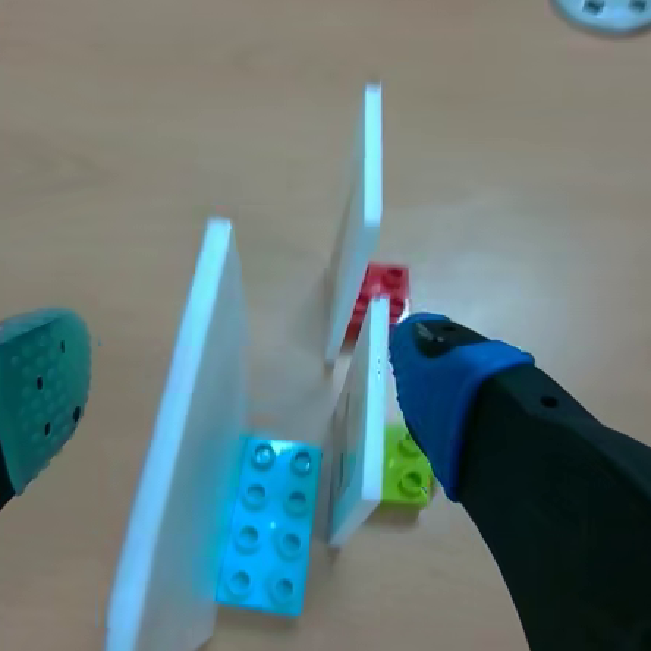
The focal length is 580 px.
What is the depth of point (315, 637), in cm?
23.7
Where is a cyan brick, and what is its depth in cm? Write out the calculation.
Pixel: (271, 537)
Endpoints: (258, 610), (279, 441)
Apparent size = sqrt((279 - 258)**2 + (610 - 441)**2) = 170 px
Physical size ~ 6.6 cm
Depth = focal length * physical size / apparent size = 580 * 6.6 / 170 = 22.5 cm
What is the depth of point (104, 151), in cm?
34.8
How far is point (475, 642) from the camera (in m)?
0.238
